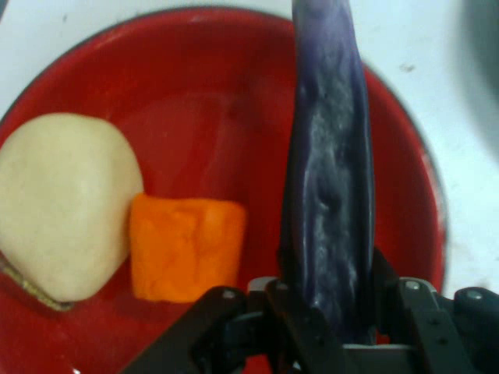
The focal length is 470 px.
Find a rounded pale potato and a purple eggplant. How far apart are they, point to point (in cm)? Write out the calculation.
Rounded pale potato: at (72, 178), depth ≈ 20.5 cm
Purple eggplant: at (328, 204), depth ≈ 16.6 cm
Difference in the image plane ≈ 10.5 cm
Depth difference = 20.5 − 16.6 = 3.9 cm
Total distance = √(difference in the image plane² + depth difference²) = √(10.5² + 3.9²) = 11.2 cm
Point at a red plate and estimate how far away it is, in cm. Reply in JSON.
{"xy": [195, 83], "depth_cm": 27.1}
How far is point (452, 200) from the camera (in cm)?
26.4
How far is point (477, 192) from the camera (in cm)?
26.4
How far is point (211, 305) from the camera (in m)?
0.126
